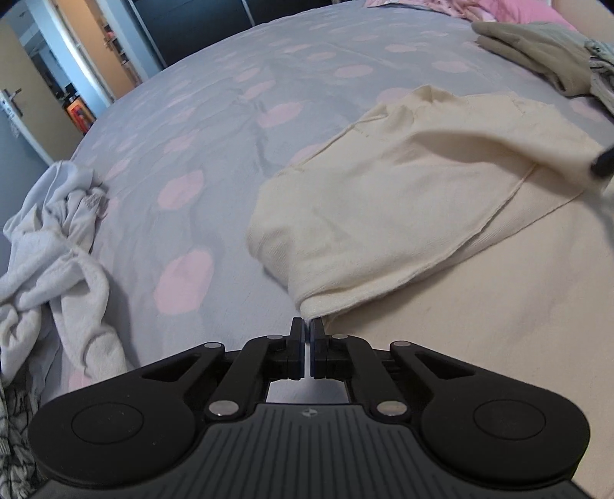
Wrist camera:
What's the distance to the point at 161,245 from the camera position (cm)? 29.4 cm
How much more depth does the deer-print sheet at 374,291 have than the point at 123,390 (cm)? deer-print sheet not found
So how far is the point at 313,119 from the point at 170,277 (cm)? 26.7 cm
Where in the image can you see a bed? 200,127
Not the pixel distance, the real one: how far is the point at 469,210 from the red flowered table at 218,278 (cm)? no red flowered table in this image
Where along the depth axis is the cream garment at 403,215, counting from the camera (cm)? 19.6 cm
